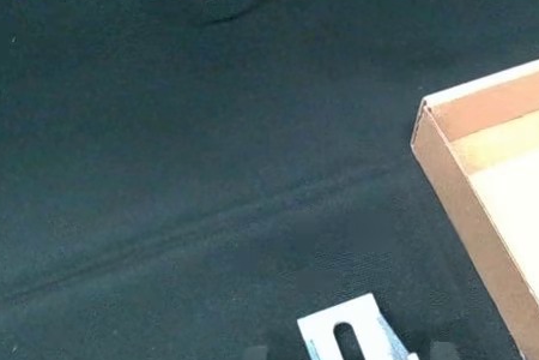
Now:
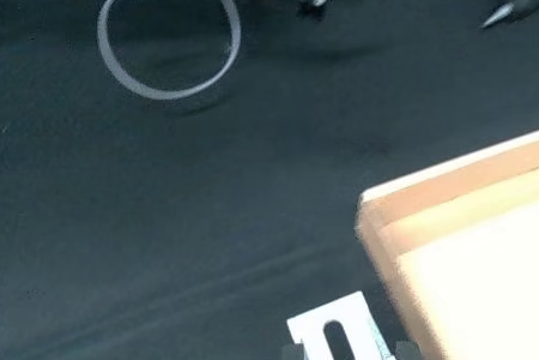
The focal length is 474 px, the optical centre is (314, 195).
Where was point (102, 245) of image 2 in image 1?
[122, 163]
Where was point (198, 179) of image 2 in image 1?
[228, 92]
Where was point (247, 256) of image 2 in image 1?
[286, 176]
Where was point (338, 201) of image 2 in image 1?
[389, 116]
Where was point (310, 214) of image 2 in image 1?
[358, 131]
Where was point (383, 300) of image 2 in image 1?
[445, 227]
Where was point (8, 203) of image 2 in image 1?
[18, 118]
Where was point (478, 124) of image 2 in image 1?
out of view
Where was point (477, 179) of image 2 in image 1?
out of view
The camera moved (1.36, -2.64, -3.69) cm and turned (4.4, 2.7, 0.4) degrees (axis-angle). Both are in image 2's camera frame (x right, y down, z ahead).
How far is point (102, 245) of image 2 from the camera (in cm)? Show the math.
Match in image 1: (122, 163)
Lens distortion: small
With the camera's turn undone = (122, 163) rotated by (-4.4, -2.7, -0.4) degrees = (96, 201)
Shift in y = 201 − 245 = -44 px
Pixels from centre = 201 − 195 = 6 px
Depth = (focal length × move down − pixels from centre × move ahead) ÷ shift = (474 × (-2.64) − 6 × (-3.69)) ÷ (-44) = (-1251.36 − (-22.14)) ÷ (-44) = -1229.22 ÷ (-44) = 27.9 cm
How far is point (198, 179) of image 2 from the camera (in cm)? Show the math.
Match in image 1: (228, 92)
Lens distortion: small
With the camera's turn undone = (228, 92) rotated by (-4.4, -2.7, -0.4) degrees = (205, 129)
Shift in y = 129 − 179 = -50 px
Pixels from centre = 129 − 195 = -66 px
Depth = (focal length × move down − pixels from centre × move ahead) ÷ shift = (474 × (-2.64) − (-66) × (-3.69)) ÷ (-50) = (-1251.36 − 243.54) ÷ (-50) = -1494.9 ÷ (-50) = 29.9 cm
